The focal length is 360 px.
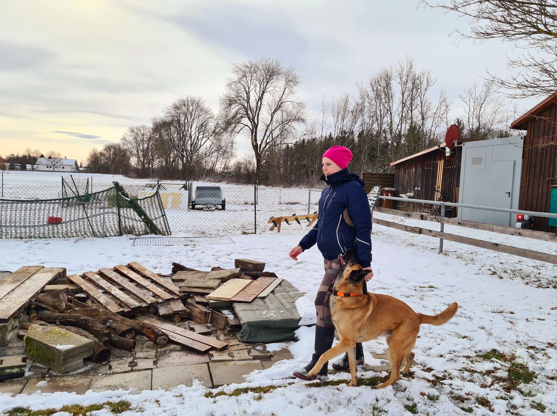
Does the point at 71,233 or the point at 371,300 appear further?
the point at 71,233

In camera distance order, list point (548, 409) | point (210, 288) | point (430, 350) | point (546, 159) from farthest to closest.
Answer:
point (546, 159) > point (210, 288) > point (430, 350) > point (548, 409)

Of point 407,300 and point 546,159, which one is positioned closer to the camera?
point 407,300

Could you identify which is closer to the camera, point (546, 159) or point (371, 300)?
point (371, 300)

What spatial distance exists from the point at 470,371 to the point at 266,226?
1010cm

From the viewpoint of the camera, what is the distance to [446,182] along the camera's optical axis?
1675 cm

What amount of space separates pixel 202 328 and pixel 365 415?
2300mm

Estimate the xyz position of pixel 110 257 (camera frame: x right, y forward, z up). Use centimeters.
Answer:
(-360, 759, -106)

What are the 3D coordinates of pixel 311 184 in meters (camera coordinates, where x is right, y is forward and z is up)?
(3.10, 33.50, 2.20)

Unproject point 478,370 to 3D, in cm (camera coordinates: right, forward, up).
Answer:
(196, 349, -159)

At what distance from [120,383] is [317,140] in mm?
38326

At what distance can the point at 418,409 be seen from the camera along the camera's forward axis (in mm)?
2789

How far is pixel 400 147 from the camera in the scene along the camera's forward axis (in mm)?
31141

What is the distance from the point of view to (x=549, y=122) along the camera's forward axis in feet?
37.3

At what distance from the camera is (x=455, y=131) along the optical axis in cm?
1559

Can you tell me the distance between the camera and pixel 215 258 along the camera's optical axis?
7.92m

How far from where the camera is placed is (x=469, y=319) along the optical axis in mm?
4805

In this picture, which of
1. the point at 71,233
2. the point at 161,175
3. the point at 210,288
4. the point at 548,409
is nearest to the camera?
the point at 548,409

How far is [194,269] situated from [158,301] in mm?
2216

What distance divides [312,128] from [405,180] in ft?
69.6

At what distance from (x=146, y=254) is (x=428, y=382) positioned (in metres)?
6.49

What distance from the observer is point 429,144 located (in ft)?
110

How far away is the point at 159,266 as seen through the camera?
7082 mm
